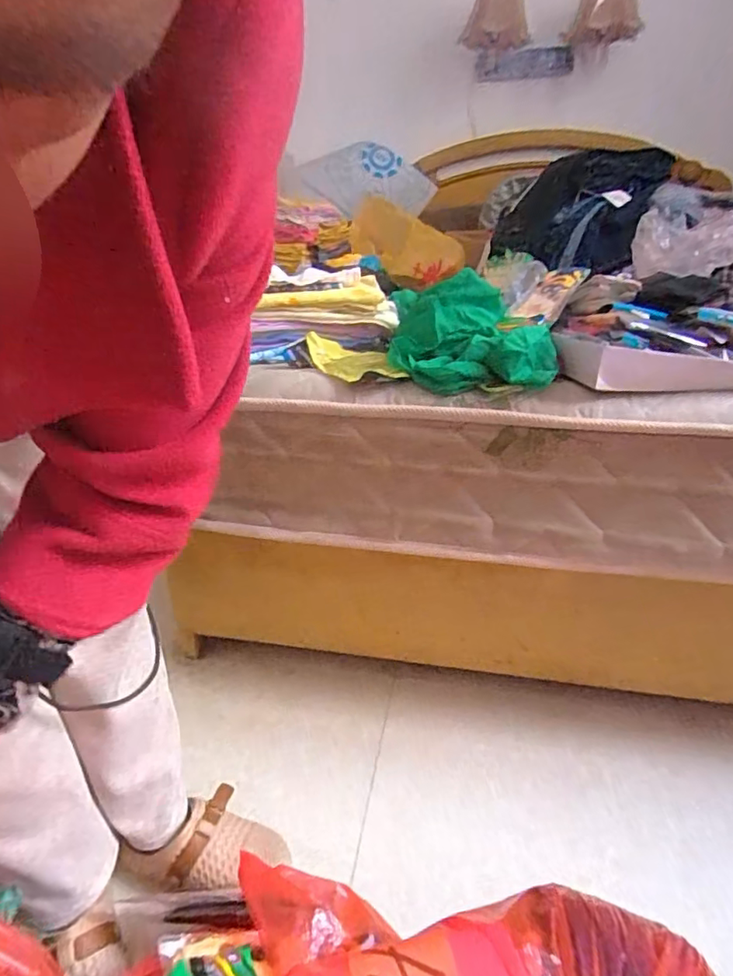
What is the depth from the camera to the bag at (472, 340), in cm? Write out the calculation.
Edges: (386, 350), (556, 350)
Real size across the line of sight ≈ 23.1 cm
Size in pixels = 556 - 386 = 170 px
Focal length ≈ 550 px
Distance = focal length × real size / size in pixels = 550 × 23.1 / 170 = 74.7 cm
